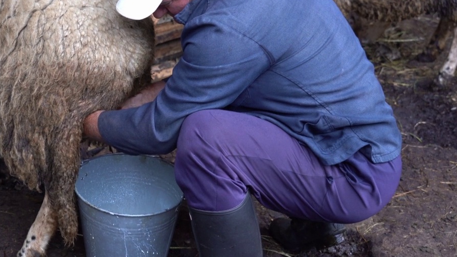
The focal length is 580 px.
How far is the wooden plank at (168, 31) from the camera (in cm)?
504.7
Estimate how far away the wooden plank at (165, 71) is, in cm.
482.4
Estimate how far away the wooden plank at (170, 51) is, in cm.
515.2
